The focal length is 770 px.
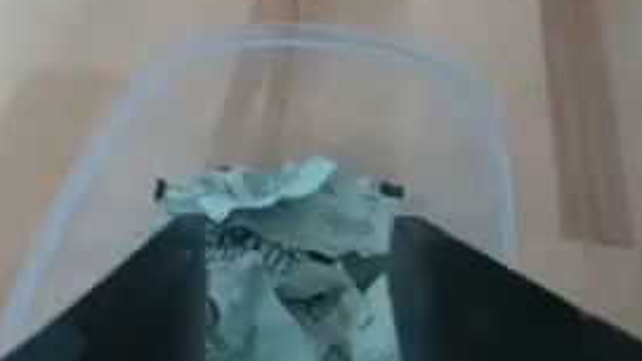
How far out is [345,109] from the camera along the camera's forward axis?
245mm

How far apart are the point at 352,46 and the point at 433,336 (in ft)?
0.593

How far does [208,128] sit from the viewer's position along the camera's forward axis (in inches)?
9.52

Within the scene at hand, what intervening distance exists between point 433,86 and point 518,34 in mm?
38

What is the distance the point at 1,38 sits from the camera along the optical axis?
27.1cm

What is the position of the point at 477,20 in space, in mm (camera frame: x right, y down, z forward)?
(53, -55, 266)

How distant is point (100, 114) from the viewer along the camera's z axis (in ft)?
0.809

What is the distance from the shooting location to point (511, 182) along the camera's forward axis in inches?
8.91

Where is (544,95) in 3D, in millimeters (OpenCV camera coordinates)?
(68, -27, 246)

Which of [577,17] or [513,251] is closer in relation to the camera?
[513,251]

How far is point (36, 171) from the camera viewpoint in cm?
23.3

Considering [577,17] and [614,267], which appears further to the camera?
[577,17]

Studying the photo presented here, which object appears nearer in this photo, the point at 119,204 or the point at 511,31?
the point at 119,204

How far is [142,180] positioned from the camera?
0.755 feet

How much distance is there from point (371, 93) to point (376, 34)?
0.027 m

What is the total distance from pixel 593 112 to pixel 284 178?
10.4cm

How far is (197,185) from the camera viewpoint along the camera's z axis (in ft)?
0.642
